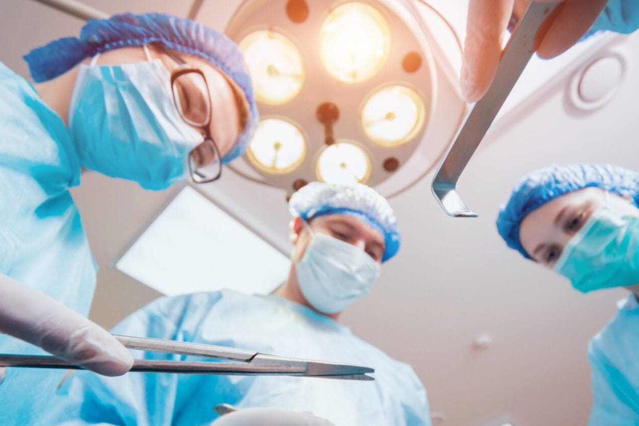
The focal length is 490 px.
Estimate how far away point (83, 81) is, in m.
0.487
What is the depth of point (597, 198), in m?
0.651
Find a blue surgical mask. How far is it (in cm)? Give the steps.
Position in the image: (130, 123)
Endpoints: (80, 66), (180, 177)
Size in the image = √((180 - 80)² + (177 - 66)²) = 149 px
Physical size ≈ 15.3 cm
Distance from the camera = focal length × physical size / size in the image = 490 × 15.3 / 149 = 50.3 cm
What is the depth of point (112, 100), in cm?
48.6
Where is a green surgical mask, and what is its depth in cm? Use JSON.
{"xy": [609, 252], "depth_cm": 60.4}
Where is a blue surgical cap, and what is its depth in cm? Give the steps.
Position in the image: (147, 35)
Endpoints: (23, 57), (249, 72)
Size in the image = √((249 - 23)² + (72 - 57)²) = 226 px
Physical size ≈ 24.7 cm
Distance from the camera = focal length × physical size / size in the image = 490 × 24.7 / 226 = 53.6 cm
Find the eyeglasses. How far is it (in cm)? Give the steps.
Position in the image: (197, 118)
Endpoints: (168, 52), (211, 181)
Size in the image = √((211 - 168)² + (181 - 52)²) = 136 px
Physical size ≈ 15.2 cm
Distance from the camera = focal length × physical size / size in the image = 490 × 15.2 / 136 = 54.8 cm
